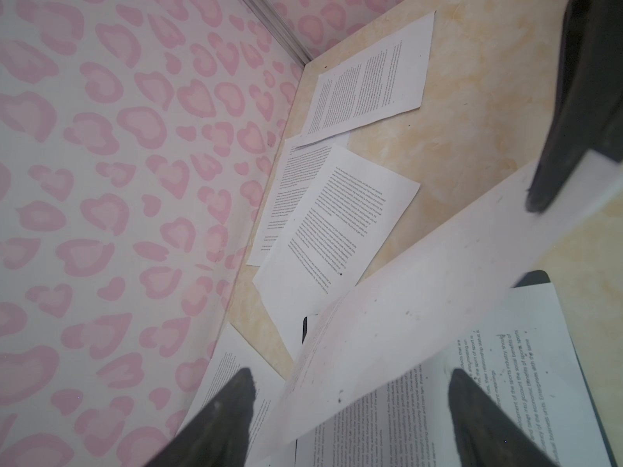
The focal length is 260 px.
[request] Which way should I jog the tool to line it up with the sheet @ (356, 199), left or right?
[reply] Confirmed: right.
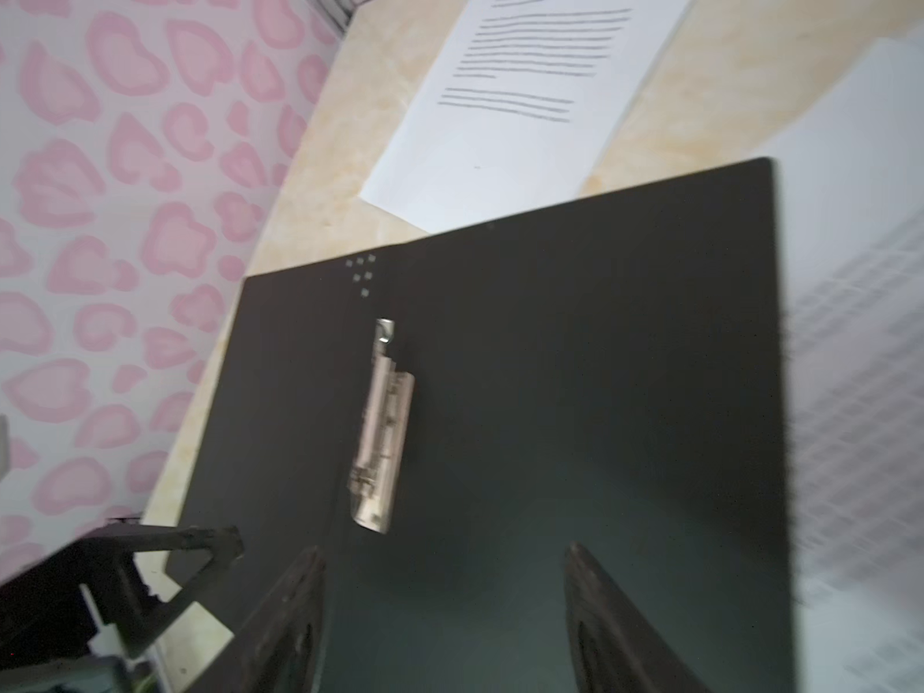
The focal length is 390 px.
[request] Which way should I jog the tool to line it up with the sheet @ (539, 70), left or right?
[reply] Confirmed: right.
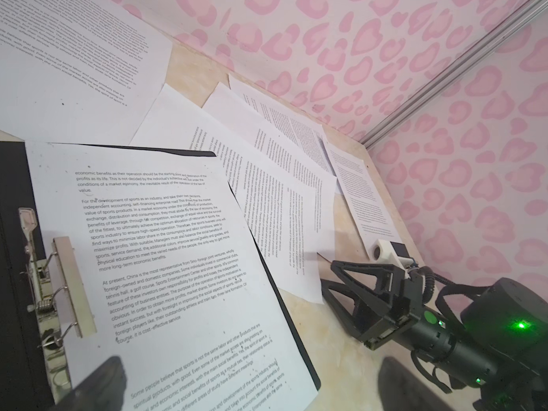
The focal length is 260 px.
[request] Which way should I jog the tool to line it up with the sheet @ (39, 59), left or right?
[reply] Confirmed: left.
